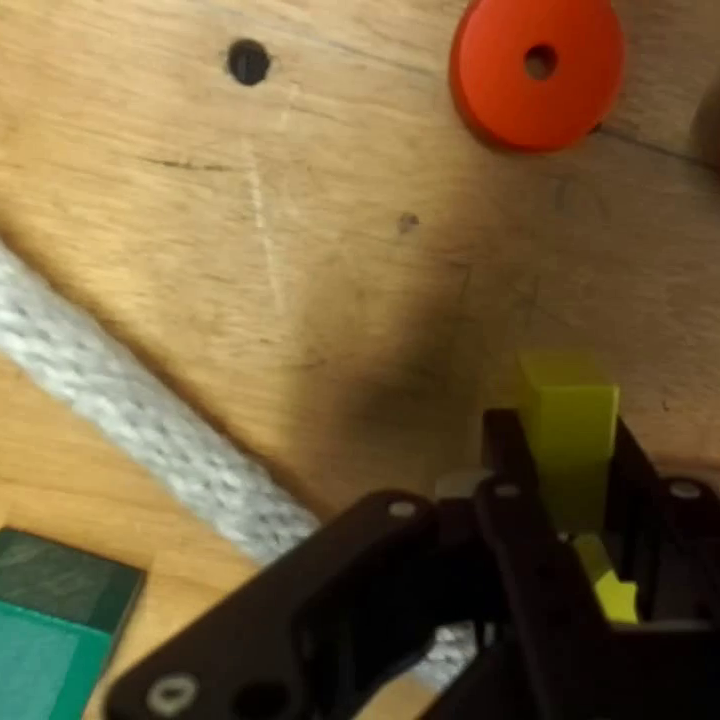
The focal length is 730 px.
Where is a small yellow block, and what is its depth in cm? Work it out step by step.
Location: (574, 439)
Endpoints: (527, 440), (614, 448)
Size in pixels = √((614 − 527)² + (448 − 440)²) = 87 px
Actual size ≈ 1.7 cm
Distance = focal length × actual size ÷ size in pixels = 730 × 1.7 ÷ 87 = 14.3 cm
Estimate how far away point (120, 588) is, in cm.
18.2
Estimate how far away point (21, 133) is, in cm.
15.6
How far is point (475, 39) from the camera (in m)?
0.148
